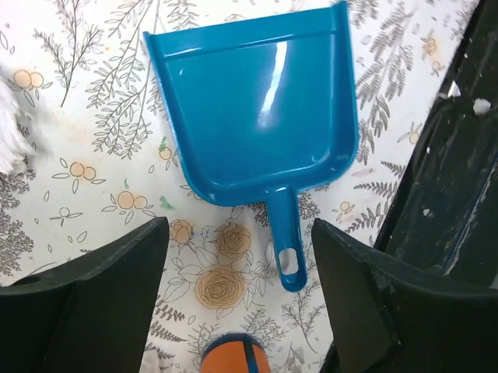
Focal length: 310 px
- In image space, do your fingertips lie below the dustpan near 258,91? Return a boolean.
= true
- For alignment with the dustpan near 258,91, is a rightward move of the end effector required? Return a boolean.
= true
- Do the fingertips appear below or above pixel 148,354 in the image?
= above
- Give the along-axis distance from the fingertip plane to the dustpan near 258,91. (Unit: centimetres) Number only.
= 9.7
